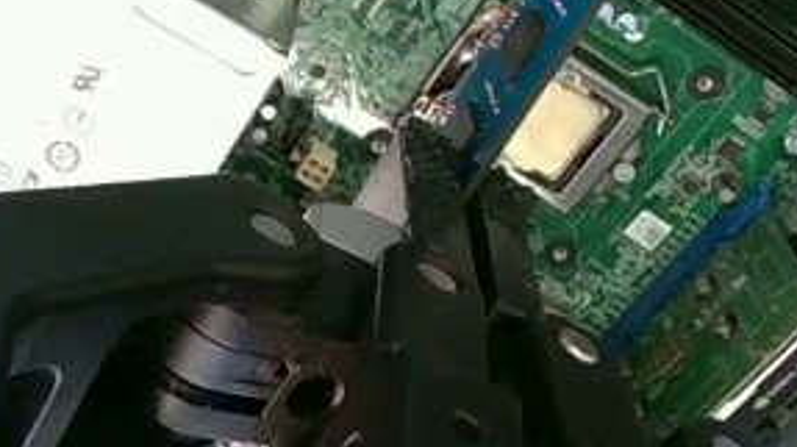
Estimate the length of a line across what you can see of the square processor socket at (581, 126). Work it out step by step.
Real size ≈ 4.2 cm
Edge pixels: (533, 190), (613, 84)
Apparent size = √((613 - 533)² + (190 - 84)²) = 133 px
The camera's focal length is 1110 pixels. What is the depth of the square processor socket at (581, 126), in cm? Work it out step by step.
Distance from the camera = focal length · real size / apparent size = 1110 · 4.2 / 133 = 35.1 cm
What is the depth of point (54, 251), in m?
0.09
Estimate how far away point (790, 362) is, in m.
0.32
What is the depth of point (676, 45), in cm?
34.1
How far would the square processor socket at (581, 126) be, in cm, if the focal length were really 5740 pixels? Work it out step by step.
Distance from the camera = focal length · real size / apparent size = 5740 · 4.2 / 133 = 181.3 cm
